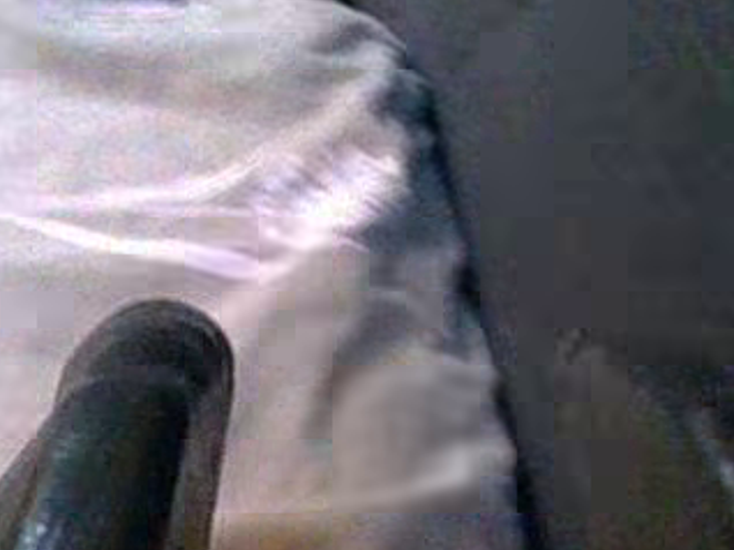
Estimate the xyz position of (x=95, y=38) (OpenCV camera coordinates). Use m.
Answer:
(-0.117, -0.102, 0.399)

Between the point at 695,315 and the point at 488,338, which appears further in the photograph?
the point at 488,338

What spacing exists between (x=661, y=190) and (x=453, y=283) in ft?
0.379

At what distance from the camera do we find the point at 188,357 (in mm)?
87

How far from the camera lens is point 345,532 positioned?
0.225 m

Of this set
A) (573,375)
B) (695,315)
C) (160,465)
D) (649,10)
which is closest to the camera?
(160,465)

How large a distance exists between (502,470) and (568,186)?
8.4cm

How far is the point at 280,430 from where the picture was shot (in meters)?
0.247

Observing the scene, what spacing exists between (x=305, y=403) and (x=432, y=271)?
0.089 meters

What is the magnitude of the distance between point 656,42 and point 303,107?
0.188 metres

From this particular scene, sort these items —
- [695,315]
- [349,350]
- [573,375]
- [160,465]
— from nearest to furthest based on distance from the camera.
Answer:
[160,465] → [573,375] → [695,315] → [349,350]

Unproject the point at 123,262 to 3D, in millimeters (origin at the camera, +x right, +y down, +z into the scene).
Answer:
(-73, -3, 273)

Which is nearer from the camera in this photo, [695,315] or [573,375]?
[573,375]

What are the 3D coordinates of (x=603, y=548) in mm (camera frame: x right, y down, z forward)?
(23, 26, 89)

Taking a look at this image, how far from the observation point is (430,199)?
1.183 feet

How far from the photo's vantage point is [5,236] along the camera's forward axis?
258 mm

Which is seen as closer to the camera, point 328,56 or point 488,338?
point 488,338

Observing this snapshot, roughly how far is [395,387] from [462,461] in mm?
30

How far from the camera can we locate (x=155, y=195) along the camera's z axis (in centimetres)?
31.4

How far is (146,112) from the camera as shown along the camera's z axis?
1.187ft

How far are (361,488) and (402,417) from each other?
0.034 meters

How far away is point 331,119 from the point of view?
384 mm

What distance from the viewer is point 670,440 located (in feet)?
0.250
